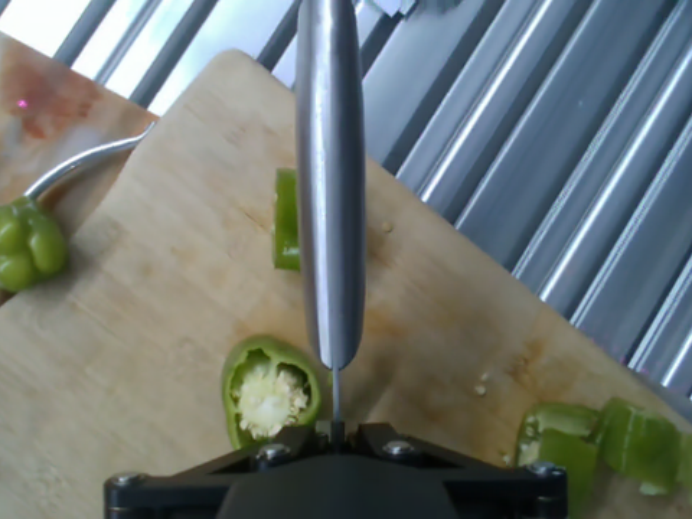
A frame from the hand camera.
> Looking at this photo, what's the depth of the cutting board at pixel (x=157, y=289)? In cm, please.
29.1 cm
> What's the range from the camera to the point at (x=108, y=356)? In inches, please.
11.3 in
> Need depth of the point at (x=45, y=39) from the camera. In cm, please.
30.6 cm
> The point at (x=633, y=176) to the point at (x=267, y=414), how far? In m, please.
0.220 m
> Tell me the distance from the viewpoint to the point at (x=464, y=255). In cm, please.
30.7 cm
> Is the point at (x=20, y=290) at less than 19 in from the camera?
Yes
